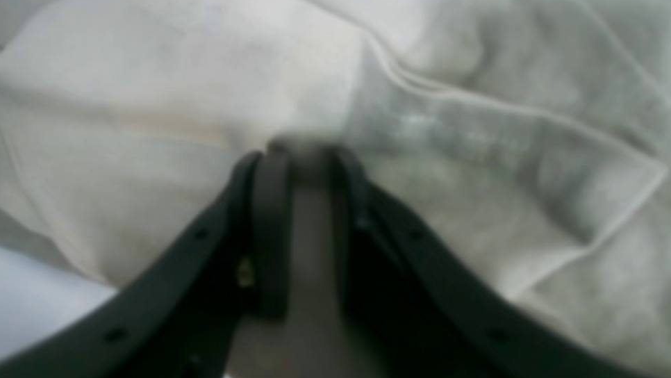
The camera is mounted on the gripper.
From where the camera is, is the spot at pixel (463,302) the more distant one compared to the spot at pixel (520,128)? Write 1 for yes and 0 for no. 0
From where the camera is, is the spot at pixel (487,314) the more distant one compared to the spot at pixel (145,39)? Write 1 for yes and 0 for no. 0
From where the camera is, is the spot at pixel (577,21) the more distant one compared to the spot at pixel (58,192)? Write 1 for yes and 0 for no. 0
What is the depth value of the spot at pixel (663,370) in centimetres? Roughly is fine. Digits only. 11
